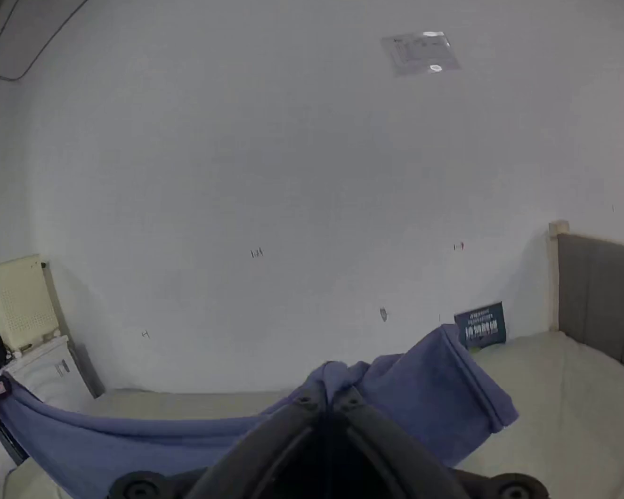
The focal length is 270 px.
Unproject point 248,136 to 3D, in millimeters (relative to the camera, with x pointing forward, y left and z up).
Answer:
(793, 204, 358)

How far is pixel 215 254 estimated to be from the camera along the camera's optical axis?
2.824ft

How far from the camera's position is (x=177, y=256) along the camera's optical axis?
0.894 metres

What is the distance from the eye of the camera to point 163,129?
2.794ft

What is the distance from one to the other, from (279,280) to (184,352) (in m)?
0.521

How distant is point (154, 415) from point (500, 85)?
1680 mm

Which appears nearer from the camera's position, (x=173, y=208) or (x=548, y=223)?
(x=548, y=223)

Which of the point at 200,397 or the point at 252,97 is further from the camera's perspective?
the point at 200,397

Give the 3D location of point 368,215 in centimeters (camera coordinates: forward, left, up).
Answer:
(75.7, -16.0, 10.0)

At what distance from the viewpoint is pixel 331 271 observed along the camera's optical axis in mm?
796

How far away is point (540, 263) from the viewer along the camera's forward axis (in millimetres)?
656

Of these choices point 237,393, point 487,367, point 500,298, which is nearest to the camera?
point 487,367

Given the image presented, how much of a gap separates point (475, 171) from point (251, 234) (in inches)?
28.01

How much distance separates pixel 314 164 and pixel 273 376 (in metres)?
0.721

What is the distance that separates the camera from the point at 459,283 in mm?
728

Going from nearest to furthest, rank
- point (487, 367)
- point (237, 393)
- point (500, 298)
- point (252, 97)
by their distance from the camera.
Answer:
point (487, 367)
point (500, 298)
point (252, 97)
point (237, 393)

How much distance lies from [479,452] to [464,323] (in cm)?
45.9

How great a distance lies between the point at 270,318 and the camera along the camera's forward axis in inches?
33.40

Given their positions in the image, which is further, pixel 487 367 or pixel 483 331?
pixel 483 331

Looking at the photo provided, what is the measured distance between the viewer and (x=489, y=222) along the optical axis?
0.687 m

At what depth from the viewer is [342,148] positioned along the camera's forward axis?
0.746 metres

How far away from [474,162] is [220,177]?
0.790 m

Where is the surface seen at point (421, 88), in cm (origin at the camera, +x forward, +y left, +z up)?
(67.6, -31.8, 49.5)
